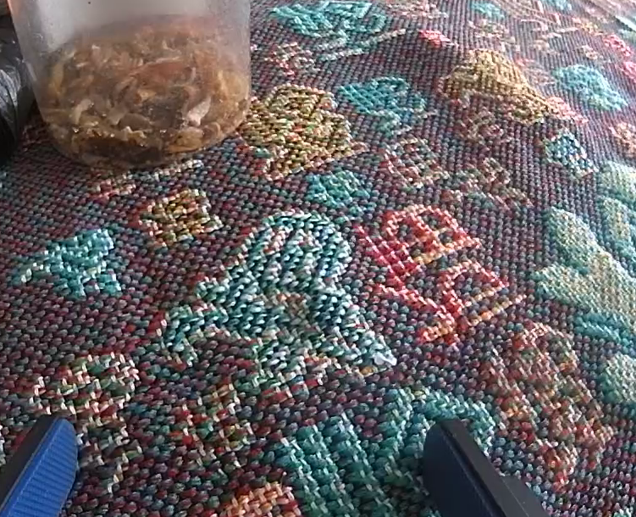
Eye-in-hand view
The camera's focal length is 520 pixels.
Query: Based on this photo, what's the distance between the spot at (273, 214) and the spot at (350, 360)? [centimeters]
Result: Straight line: 5.6 cm.
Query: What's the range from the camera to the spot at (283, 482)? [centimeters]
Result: The camera is 11.4 cm from the spot at (283, 482).
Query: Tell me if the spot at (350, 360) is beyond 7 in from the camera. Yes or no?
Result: No
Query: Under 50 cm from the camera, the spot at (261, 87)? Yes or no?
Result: Yes
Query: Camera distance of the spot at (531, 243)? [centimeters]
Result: 16.9 cm.
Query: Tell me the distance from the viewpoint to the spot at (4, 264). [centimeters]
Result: The depth is 14.3 cm.
